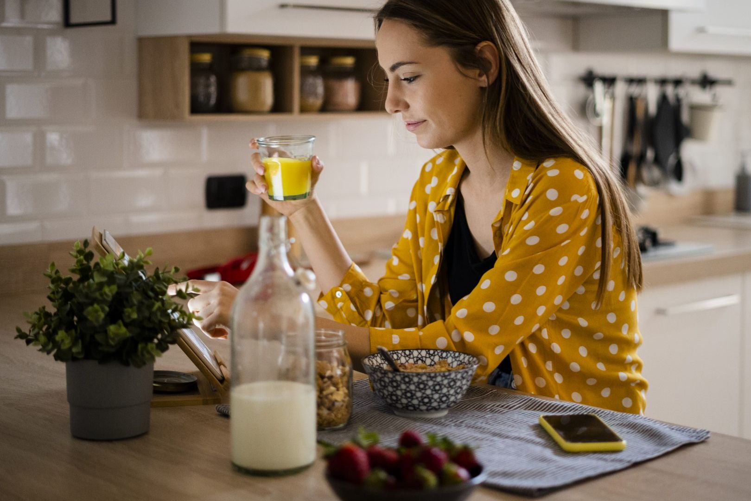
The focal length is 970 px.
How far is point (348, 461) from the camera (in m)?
0.861
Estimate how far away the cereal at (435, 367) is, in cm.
134.3
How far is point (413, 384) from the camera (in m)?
1.260
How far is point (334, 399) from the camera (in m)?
1.192
